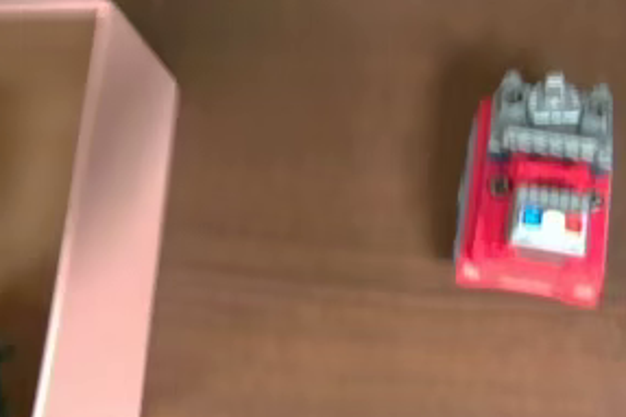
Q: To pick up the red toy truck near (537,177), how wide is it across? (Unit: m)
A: 0.070 m
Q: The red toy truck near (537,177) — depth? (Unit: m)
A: 0.312 m
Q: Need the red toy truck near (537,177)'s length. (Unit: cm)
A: 9.8 cm
